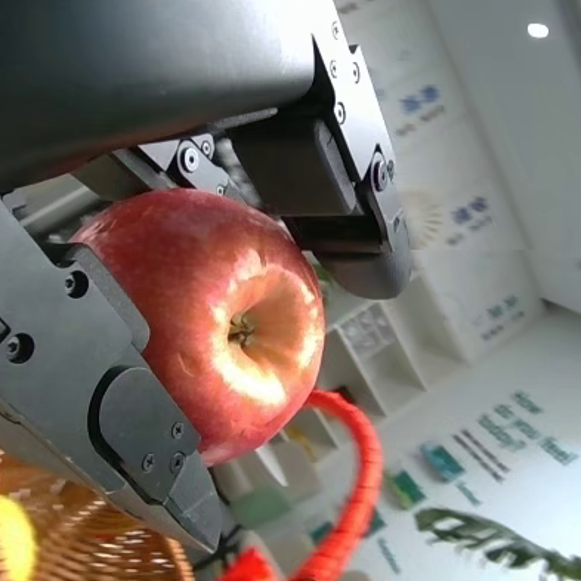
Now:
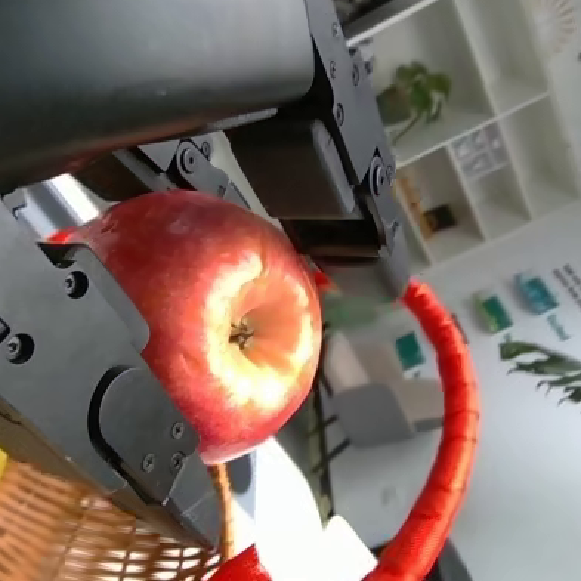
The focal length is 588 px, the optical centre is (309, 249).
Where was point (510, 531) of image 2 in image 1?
out of view
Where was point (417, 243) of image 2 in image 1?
[321, 426]
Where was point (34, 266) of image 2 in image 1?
on the gripper
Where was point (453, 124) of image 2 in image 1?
[339, 307]
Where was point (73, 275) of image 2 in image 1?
on the gripper
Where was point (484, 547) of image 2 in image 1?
out of view
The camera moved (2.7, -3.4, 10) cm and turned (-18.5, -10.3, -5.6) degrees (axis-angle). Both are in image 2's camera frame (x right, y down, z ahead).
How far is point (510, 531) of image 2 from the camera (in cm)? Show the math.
In image 1: out of view, so can't triangulate
Depth by eye ≈ 250.2 cm
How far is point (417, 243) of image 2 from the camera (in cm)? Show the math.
In image 1: (321, 426)
Lens distortion: small
Without the rotation = (321, 426) rotated by (18.5, 10.3, 5.6) degrees = (418, 238)
Parallax in y = 238 − 243 = -5 px, too small to triangulate
Depth by eye ≈ 429.4 cm
